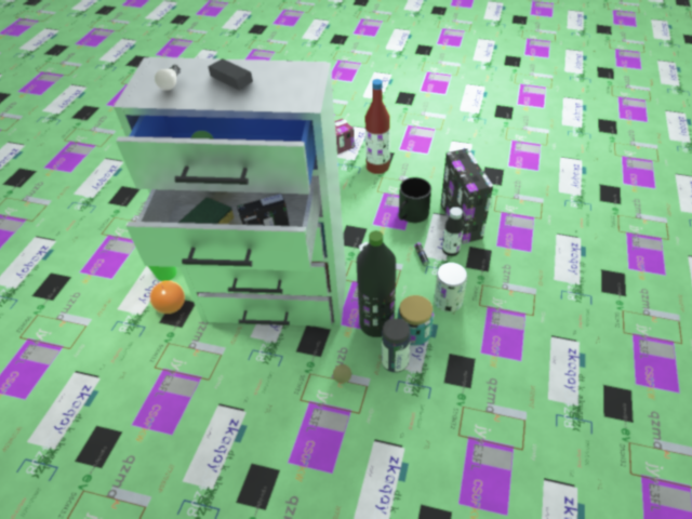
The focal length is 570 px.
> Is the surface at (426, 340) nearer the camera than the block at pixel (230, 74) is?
nope
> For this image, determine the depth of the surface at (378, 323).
4.4 feet
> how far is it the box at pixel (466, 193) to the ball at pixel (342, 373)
1.8 feet
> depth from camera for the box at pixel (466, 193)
4.7 feet
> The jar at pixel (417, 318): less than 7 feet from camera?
yep
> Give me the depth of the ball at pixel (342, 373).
4.2 feet
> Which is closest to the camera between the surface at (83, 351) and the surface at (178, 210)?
the surface at (178, 210)
